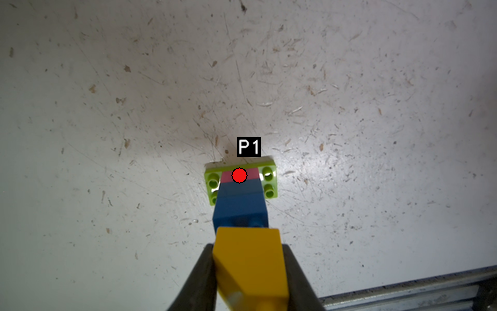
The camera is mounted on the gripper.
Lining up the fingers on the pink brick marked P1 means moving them 0.6 cm left and 1.1 cm up.
